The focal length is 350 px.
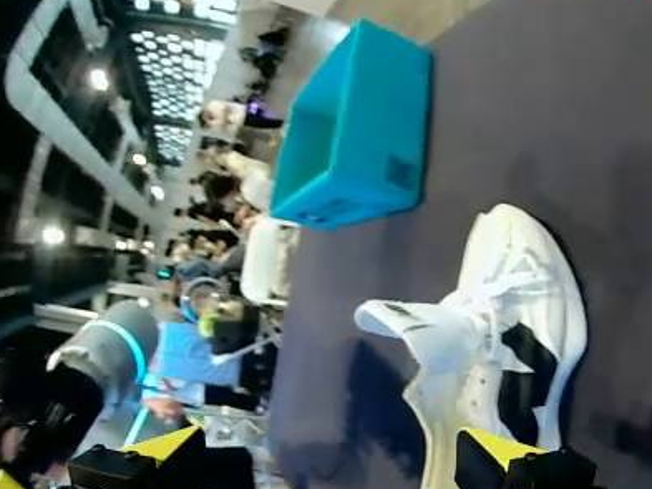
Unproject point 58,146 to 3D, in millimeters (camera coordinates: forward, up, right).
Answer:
(5060, 2137, -5019)

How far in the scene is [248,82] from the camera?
21.461 ft

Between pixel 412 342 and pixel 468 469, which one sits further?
pixel 412 342

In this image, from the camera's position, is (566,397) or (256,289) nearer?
(566,397)

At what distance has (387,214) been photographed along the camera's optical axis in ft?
1.876

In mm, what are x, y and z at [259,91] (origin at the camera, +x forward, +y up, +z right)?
(6399, 3068, -1295)

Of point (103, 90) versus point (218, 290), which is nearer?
point (218, 290)

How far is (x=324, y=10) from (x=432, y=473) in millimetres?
6457

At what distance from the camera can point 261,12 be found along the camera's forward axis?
5.900 m

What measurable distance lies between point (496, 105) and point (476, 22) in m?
0.187

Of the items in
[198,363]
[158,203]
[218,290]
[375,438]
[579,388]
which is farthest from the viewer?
[158,203]

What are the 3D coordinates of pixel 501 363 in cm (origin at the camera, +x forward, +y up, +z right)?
(21.0, -7.9, 12.3)

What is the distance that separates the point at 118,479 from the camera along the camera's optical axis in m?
0.054

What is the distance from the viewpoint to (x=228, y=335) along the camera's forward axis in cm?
261.9

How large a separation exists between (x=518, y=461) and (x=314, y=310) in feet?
2.400

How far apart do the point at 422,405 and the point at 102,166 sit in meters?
8.070

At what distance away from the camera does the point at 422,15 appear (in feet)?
7.444

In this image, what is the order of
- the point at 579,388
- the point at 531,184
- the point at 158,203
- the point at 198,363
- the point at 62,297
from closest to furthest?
1. the point at 579,388
2. the point at 531,184
3. the point at 198,363
4. the point at 62,297
5. the point at 158,203

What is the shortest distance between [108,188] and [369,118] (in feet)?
25.857

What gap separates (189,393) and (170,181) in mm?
5391

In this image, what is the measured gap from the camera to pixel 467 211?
0.396 metres

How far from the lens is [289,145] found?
32.01 inches

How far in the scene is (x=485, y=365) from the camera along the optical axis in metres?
0.206
